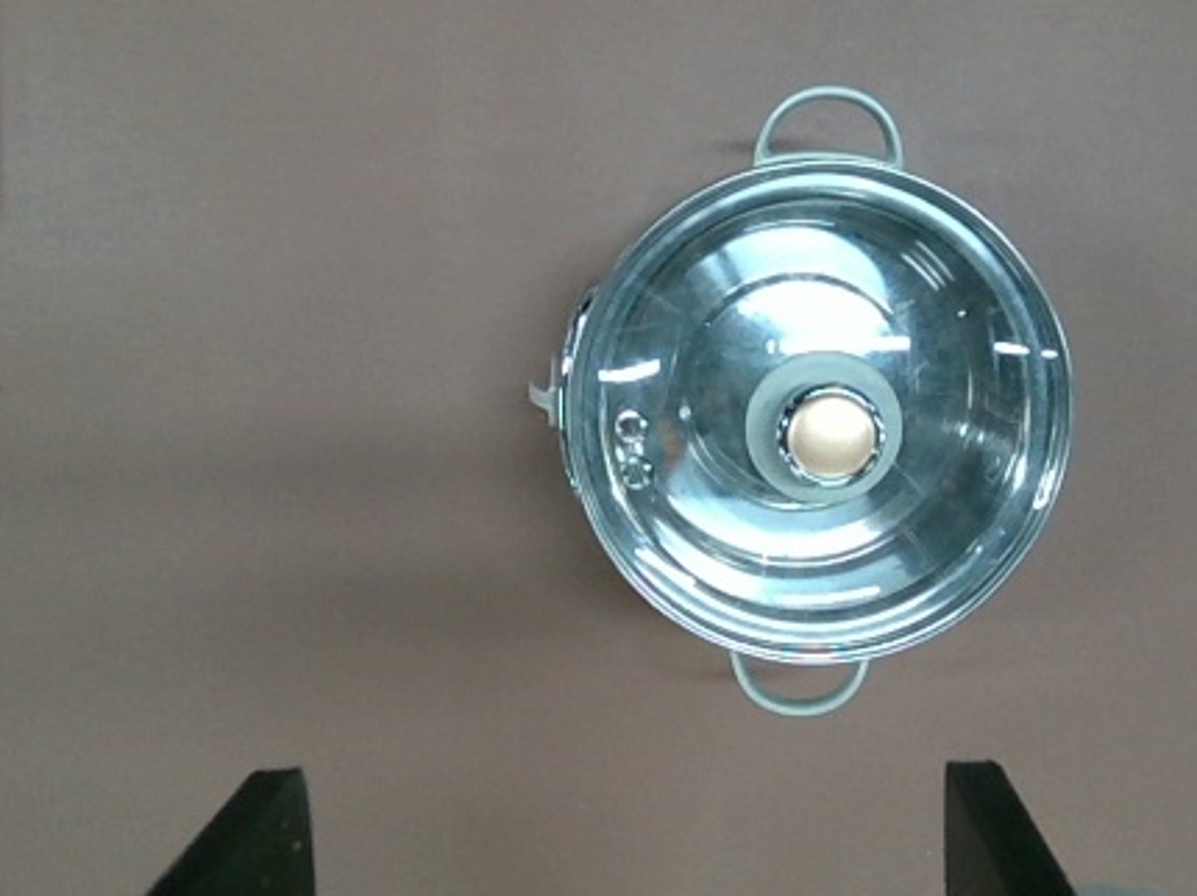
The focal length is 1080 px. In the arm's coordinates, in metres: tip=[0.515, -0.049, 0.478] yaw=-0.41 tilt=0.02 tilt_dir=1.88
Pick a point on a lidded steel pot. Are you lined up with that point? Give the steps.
Lidded steel pot: at (817, 435)
Going straight down, the gripper lands at: (685, 423)
Gap right in the picture: about 0.060 m
Gap up in the picture: about 0.009 m
Picture right, in the arm's axes = (cos(yaw), sin(yaw)) = (cos(-0.41), sin(-0.41)) = (0.917, -0.399)
Picture up, in the arm's axes = (-sin(yaw), cos(yaw)) = (0.399, 0.917)
Move = gap right * picture right + gap up * picture up = 0.060 * (0.917, -0.399) + 0.009 * (0.399, 0.917) = (0.059, -0.016) m
Target = tip + move = (0.515, -0.049) + (0.059, -0.016) = (0.574, -0.065) m
Length of the move = sqrt(0.059^2 + (-0.016)^2) = 0.061 m
Lined up (within 0.02 m)? 0.061 >= 0.02, so no
